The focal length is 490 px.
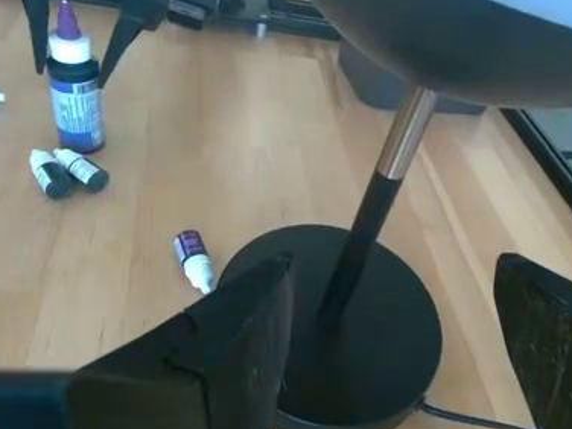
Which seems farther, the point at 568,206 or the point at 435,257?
the point at 568,206

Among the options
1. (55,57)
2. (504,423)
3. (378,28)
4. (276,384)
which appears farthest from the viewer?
(55,57)

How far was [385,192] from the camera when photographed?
0.785 ft

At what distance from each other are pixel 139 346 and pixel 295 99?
0.505m

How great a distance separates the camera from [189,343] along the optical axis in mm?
69

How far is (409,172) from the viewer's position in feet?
1.612

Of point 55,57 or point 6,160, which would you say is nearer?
point 55,57

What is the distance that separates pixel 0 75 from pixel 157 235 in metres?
0.249

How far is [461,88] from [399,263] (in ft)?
0.755

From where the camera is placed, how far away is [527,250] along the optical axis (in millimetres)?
436

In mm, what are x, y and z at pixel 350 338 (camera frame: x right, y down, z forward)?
(42, 78, 307)

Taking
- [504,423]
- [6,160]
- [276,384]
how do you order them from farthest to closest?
[6,160] > [504,423] > [276,384]

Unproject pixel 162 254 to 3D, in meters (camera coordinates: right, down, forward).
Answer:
(-0.087, 0.029, 0.365)

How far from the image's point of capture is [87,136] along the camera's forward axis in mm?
408

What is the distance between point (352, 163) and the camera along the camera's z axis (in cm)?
48.4

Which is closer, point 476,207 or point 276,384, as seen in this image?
point 276,384

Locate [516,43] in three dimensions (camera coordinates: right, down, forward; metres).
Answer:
(0.055, -0.041, 0.110)

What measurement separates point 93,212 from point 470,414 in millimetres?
304

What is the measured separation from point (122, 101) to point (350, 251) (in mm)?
318

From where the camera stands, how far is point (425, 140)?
1.779ft

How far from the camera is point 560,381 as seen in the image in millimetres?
73

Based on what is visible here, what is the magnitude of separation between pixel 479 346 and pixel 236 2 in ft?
1.686

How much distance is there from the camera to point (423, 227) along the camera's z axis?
43.5cm
